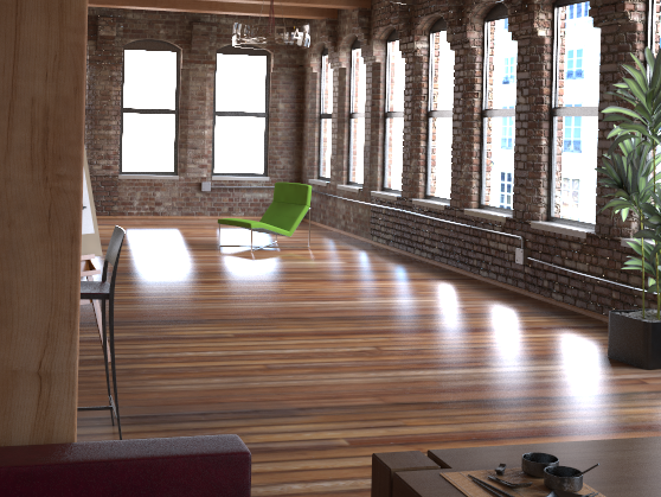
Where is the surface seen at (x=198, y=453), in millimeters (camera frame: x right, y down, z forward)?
(-356, 547, 2884)

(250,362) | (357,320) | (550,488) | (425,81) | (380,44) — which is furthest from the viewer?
(380,44)

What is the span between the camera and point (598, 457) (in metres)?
3.14

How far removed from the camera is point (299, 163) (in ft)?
56.5

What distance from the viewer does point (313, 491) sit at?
4.41m

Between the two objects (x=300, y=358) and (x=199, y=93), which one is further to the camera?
(x=199, y=93)

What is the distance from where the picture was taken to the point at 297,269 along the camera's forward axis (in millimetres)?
11126

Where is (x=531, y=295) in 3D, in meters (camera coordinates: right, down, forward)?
(1.84, 0.42, 9.79)

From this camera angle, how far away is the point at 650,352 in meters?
6.88

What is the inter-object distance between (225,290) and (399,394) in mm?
3829

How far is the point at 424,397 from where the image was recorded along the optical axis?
599cm

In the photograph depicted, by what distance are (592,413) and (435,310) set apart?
10.4ft

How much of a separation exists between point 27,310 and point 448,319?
585 cm

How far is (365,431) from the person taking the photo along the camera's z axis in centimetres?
530

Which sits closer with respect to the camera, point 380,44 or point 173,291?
point 173,291

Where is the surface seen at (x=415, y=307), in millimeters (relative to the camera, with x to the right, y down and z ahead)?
(711, 491, 8981)

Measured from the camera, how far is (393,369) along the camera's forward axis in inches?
262

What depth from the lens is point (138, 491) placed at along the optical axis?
9.29 ft

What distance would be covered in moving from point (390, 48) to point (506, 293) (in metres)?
4.94

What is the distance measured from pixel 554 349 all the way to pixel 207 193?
33.3 ft

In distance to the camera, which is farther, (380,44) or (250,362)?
(380,44)

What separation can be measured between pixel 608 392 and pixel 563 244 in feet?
10.3

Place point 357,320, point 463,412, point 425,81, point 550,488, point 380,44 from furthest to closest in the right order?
point 380,44 > point 425,81 > point 357,320 > point 463,412 > point 550,488
